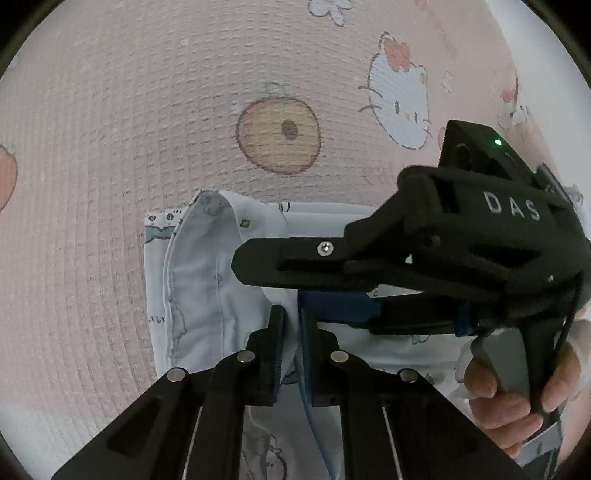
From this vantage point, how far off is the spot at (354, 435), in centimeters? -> About 4.6 cm.
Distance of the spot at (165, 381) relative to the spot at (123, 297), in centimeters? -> About 7.6 cm apart.
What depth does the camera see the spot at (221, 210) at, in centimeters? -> 13.1 cm.
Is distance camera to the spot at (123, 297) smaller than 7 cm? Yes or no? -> no
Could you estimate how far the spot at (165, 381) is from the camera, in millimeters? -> Roughly 65 mm from the viewpoint.
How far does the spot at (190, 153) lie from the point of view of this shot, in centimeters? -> Maybe 12.8 cm.
